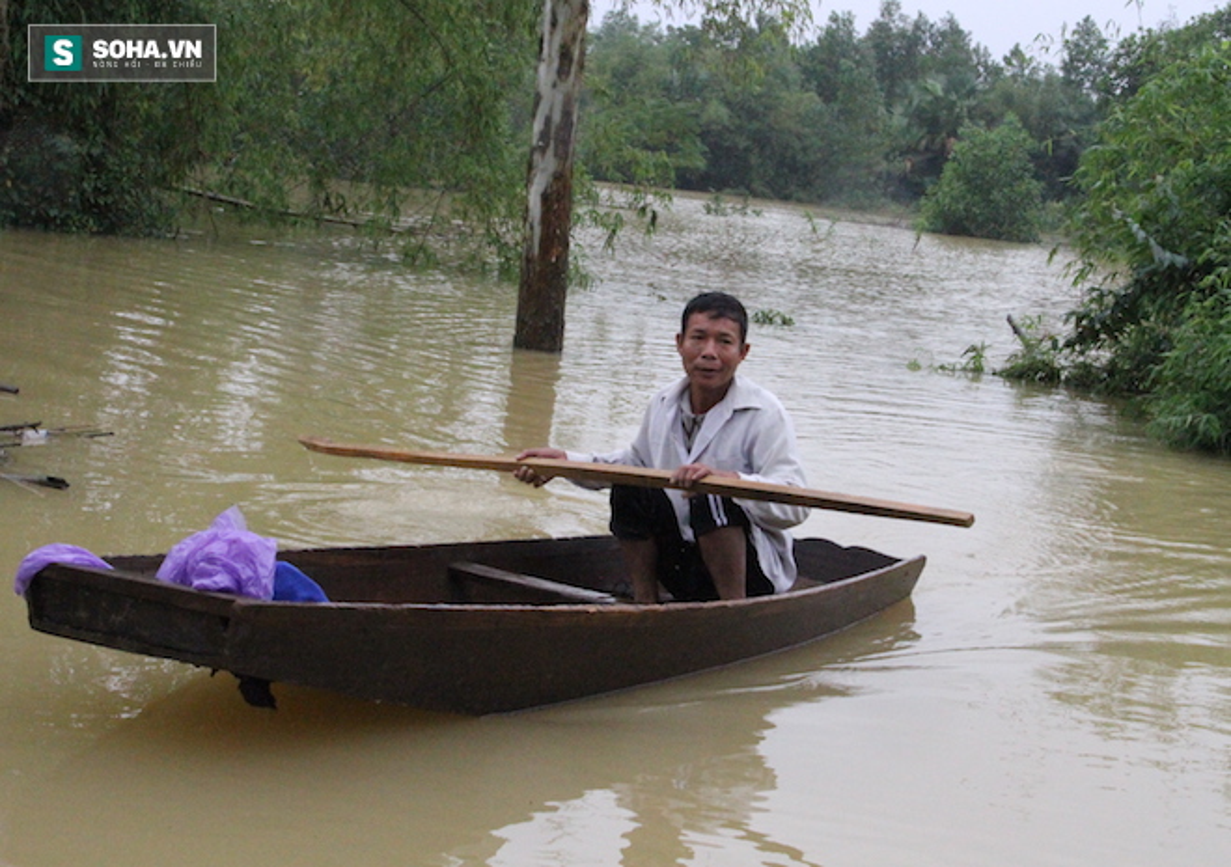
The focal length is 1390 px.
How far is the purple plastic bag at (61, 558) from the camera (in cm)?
319.9
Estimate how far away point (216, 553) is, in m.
3.352
